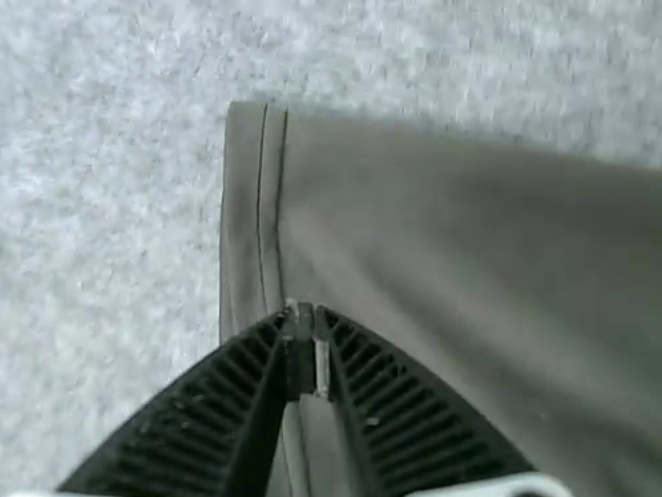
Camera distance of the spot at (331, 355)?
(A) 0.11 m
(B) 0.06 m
A

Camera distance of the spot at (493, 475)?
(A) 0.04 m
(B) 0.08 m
B

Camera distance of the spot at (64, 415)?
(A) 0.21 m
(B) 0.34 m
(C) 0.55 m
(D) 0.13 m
A

